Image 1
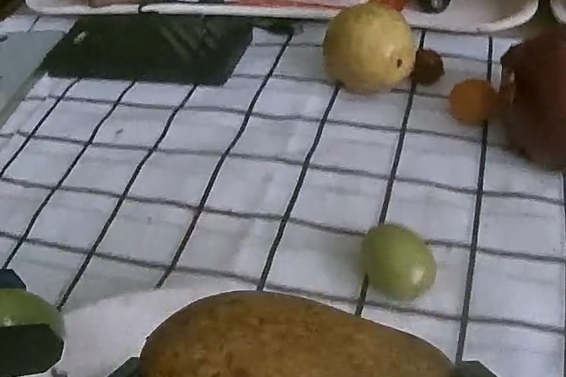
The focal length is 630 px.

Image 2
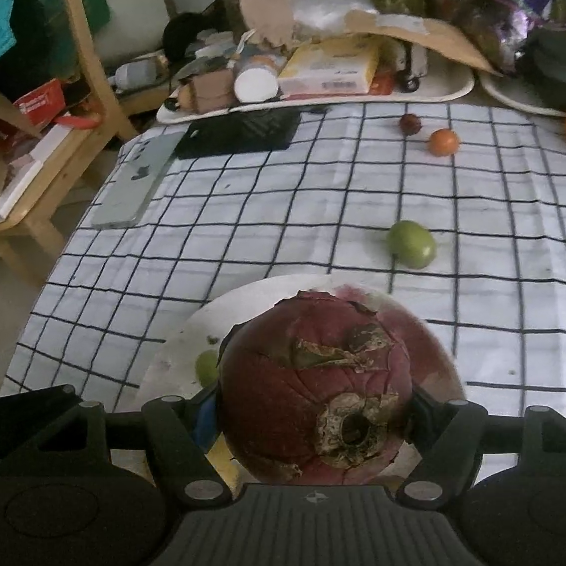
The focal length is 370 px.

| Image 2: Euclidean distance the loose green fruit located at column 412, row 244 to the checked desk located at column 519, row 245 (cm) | 9 |
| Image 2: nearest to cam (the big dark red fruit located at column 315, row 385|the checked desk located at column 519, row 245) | big dark red fruit |
